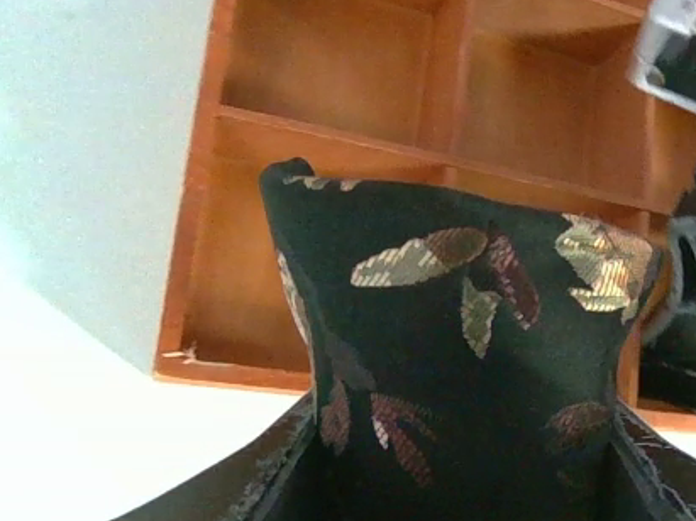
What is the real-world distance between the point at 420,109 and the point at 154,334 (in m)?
0.140

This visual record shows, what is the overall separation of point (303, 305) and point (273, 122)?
0.510ft

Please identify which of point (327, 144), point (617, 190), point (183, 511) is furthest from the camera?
point (617, 190)

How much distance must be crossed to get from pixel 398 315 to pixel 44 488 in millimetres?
207

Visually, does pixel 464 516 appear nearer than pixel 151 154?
Yes

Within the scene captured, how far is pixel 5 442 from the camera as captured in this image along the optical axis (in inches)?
10.26

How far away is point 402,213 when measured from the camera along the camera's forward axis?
0.099m

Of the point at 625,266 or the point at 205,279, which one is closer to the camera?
the point at 625,266

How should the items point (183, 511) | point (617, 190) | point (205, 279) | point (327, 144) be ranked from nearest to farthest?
1. point (183, 511)
2. point (327, 144)
3. point (205, 279)
4. point (617, 190)

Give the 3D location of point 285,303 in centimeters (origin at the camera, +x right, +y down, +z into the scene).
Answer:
(-2.3, 1.7, 28.7)

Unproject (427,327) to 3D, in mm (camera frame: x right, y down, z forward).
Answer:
(11, 9, 97)

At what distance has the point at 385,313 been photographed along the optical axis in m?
0.098

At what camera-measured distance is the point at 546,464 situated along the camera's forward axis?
0.318 feet

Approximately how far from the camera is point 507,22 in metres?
0.317

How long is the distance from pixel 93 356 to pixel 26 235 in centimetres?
4.7

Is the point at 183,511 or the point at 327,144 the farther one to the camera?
the point at 327,144

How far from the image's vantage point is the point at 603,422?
0.099 m

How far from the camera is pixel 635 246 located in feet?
0.327

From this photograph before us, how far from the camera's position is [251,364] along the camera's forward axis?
0.280m

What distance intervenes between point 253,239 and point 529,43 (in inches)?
6.00

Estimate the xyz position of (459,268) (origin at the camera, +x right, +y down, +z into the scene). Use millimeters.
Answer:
(15, 1, 96)

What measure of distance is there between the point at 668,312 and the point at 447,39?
0.463ft

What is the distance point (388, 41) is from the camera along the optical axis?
31.5 centimetres
